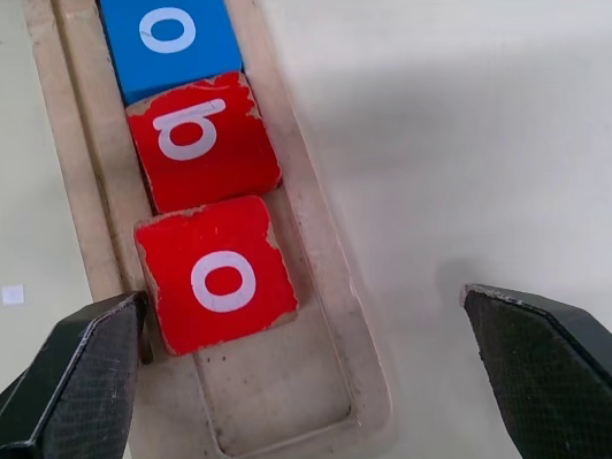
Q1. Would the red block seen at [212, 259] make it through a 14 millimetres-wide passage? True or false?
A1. false

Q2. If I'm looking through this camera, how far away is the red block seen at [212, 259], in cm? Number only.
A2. 10.0

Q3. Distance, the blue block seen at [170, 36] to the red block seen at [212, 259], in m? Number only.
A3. 0.059

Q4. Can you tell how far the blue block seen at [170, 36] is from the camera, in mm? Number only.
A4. 114

